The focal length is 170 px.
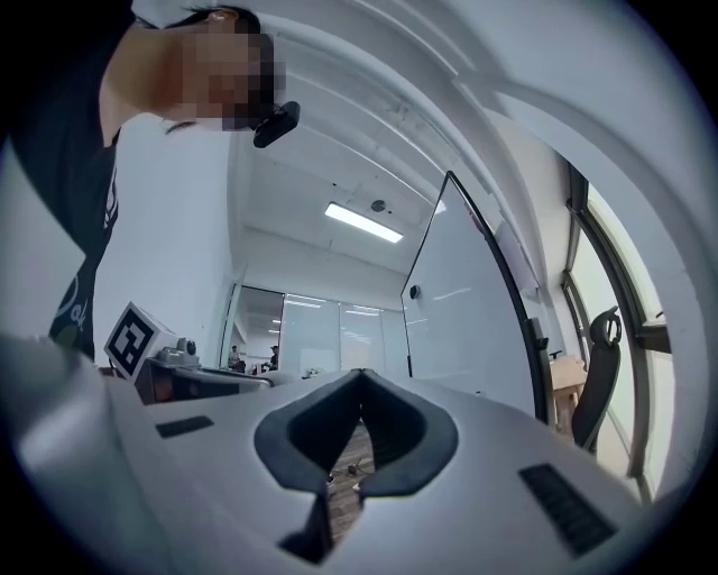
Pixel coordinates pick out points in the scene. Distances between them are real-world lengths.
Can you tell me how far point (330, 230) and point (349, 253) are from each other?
76.0cm

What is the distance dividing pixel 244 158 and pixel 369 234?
240.0 centimetres

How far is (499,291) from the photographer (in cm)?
37.2

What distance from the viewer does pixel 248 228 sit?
2.802 metres

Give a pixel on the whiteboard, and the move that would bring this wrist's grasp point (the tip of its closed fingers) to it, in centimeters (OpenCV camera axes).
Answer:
(465, 316), offset (38.0, 5.5, 44.3)

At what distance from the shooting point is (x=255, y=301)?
276.1 cm

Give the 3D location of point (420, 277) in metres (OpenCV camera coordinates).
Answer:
(0.368, -0.051, 1.028)

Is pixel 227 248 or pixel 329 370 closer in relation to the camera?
pixel 227 248

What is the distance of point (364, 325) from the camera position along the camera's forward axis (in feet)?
11.590

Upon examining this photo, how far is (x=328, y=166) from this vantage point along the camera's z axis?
6.474 feet

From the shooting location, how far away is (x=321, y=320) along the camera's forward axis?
3116 millimetres

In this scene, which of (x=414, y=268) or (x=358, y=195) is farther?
(x=358, y=195)

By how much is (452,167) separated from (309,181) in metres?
2.056

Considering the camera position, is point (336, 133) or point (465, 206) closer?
point (465, 206)

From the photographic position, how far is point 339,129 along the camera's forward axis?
0.621 m

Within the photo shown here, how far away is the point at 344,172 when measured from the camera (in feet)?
6.762

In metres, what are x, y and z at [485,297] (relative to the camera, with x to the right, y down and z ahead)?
(0.366, 0.033, 0.435)

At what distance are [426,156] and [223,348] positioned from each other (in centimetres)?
315.4
